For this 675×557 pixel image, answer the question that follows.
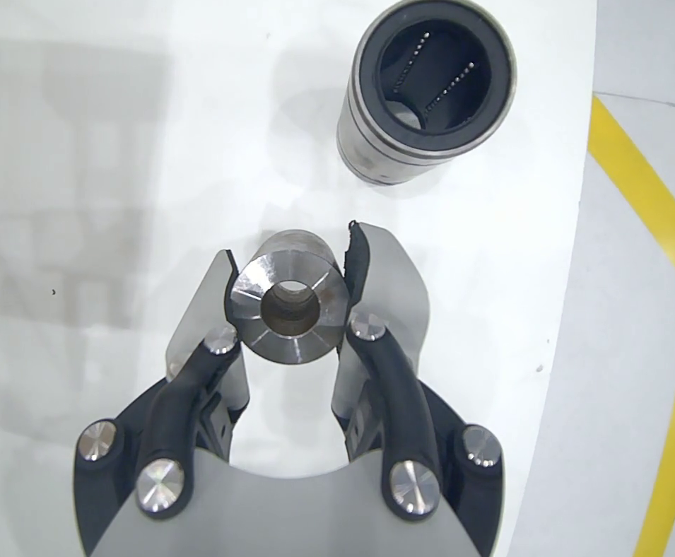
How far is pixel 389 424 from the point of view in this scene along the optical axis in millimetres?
71

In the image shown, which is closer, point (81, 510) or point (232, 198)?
point (81, 510)

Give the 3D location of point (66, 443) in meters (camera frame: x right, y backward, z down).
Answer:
(-0.162, -0.186, 0.100)

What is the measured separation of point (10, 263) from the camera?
0.17 m

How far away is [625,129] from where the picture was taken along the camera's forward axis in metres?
0.78

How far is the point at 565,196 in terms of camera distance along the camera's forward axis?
0.582 feet

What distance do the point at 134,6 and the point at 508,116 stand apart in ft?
0.67

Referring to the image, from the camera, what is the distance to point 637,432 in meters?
0.86

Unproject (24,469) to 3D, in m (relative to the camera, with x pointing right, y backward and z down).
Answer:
(-0.194, -0.187, 0.121)

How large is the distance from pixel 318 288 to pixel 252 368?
4.09 inches

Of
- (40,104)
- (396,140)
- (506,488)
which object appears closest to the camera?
(396,140)

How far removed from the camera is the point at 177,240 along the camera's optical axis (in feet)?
0.56

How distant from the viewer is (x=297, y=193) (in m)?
0.17

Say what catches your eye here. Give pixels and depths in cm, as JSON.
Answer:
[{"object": "short steel tube", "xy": [249, 290], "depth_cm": 9.8}, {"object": "larger cylinder", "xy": [370, 134], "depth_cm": 10.7}]

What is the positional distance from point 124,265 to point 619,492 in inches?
48.23

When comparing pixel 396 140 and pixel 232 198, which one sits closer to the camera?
pixel 396 140

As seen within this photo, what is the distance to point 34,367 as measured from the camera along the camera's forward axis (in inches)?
7.01

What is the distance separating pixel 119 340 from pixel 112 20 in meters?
0.17
